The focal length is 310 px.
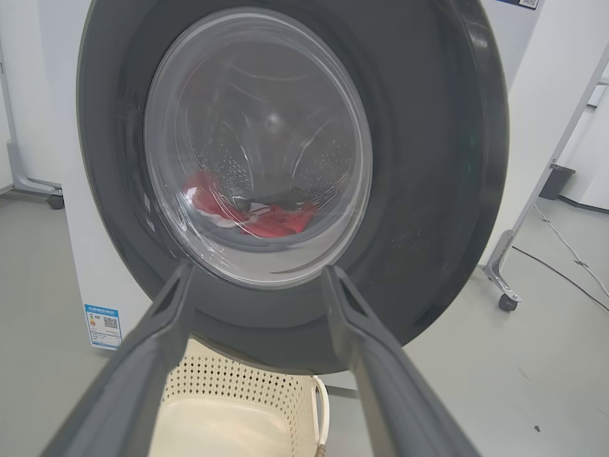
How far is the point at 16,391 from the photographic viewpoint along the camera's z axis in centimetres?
45.4

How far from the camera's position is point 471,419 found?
0.648 metres

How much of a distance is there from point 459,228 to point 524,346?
2.885ft

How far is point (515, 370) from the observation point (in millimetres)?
812

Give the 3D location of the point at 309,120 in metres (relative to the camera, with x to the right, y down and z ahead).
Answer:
(0.006, -0.139, 0.411)

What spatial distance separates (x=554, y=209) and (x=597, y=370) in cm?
180.5

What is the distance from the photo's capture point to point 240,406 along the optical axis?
532 mm

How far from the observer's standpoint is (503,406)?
698mm

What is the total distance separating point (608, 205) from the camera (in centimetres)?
252.4

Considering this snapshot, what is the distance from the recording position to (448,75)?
21.7cm

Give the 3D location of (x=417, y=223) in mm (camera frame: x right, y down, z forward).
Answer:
(89, -3, 262)

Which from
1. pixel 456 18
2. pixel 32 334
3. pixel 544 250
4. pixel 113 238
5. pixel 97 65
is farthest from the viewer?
pixel 544 250

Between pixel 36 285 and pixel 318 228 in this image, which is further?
pixel 36 285

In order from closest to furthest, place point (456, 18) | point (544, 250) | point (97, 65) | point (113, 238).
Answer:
1. point (456, 18)
2. point (97, 65)
3. point (113, 238)
4. point (544, 250)

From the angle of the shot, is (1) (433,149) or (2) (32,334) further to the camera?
(2) (32,334)

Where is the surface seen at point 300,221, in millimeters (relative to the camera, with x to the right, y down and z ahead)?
(-7, -9, 468)

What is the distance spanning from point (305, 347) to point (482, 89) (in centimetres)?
26.3

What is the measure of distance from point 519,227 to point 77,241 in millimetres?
1201

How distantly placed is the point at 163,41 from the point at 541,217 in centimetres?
240.1

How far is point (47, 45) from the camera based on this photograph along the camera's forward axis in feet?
1.069

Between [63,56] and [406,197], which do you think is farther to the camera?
[63,56]

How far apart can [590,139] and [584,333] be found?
2058 mm

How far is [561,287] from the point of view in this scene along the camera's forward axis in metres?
1.277
